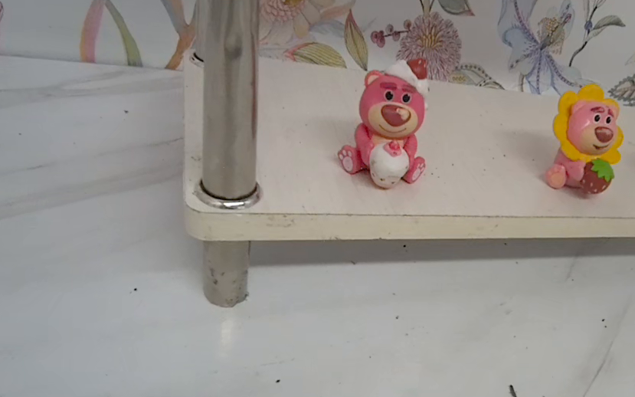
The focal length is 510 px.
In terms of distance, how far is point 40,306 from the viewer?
29.3 cm

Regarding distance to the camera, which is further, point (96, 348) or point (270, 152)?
point (270, 152)

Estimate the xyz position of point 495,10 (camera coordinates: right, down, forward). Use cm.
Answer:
(23.2, -22.6, 65.4)

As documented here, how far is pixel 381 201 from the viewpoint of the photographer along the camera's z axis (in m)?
0.291

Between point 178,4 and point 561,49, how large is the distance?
1.631 feet

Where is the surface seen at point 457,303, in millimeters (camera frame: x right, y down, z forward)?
(93, 65, 328)

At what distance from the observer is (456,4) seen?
637 mm

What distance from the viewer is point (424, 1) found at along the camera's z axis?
0.627 meters

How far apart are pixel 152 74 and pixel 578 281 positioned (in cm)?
41.7

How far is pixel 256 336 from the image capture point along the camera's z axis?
29.0 centimetres

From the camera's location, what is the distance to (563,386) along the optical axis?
278 millimetres

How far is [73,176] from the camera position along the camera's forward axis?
0.387m

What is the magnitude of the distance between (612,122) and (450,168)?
113 mm

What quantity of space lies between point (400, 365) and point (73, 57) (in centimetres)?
44.8

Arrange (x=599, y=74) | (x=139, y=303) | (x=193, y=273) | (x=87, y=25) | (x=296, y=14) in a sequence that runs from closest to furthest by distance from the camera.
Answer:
(x=139, y=303) → (x=193, y=273) → (x=87, y=25) → (x=296, y=14) → (x=599, y=74)

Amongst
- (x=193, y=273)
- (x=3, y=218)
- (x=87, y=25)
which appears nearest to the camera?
(x=193, y=273)

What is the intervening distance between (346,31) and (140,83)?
0.764 feet

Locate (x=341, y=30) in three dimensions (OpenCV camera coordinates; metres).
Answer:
(0.034, -0.178, 0.621)

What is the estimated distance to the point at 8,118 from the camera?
17.11 inches

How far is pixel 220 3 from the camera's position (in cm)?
22.7

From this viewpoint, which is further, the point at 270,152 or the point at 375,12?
the point at 375,12

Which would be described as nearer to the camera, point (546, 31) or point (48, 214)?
point (48, 214)

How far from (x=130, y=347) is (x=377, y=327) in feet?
0.419
